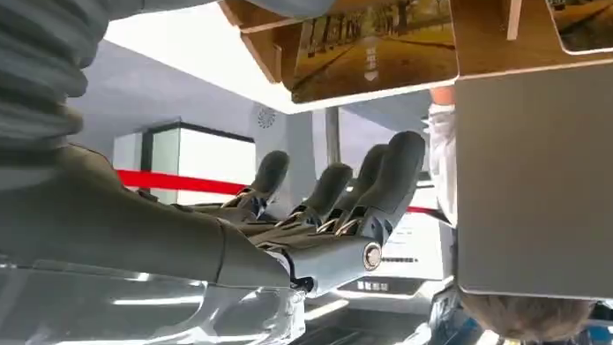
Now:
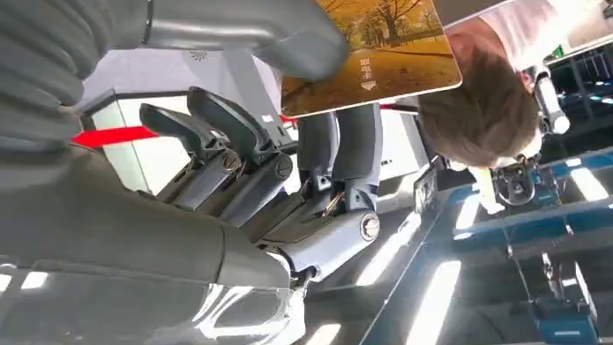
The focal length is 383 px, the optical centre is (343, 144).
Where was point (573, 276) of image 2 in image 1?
out of view
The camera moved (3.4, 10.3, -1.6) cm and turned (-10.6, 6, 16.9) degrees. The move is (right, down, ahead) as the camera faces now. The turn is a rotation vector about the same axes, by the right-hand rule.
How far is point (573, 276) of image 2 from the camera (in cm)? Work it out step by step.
In image 1: out of view, so can't triangulate
Estimated depth ≈ 181.6 cm
